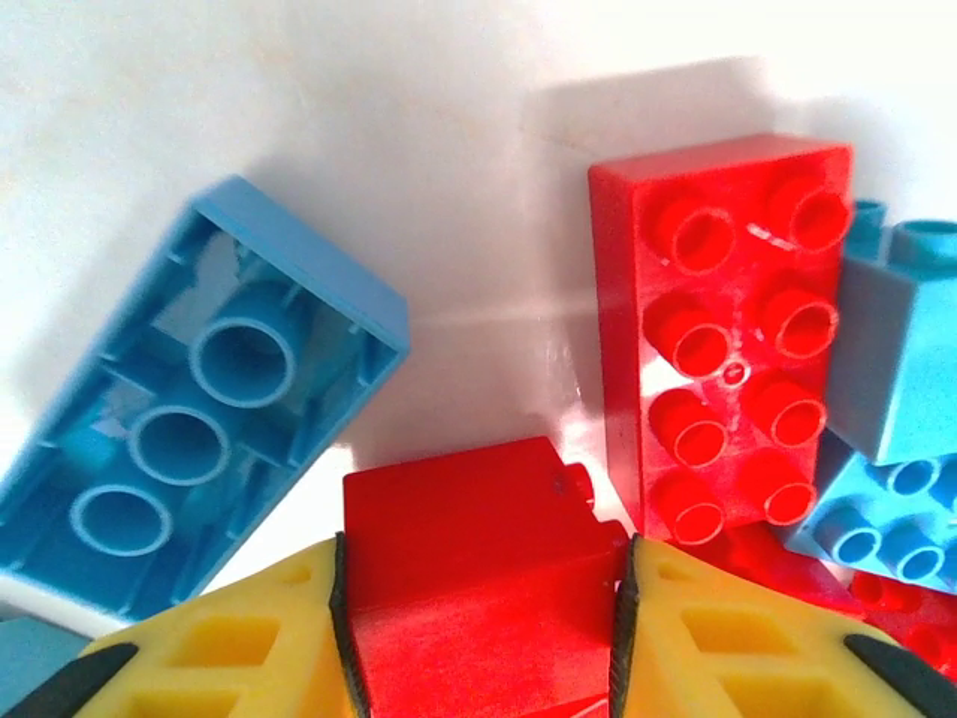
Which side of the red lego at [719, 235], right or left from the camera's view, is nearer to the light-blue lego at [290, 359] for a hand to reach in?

left

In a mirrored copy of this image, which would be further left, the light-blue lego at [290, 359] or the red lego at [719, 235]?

the red lego

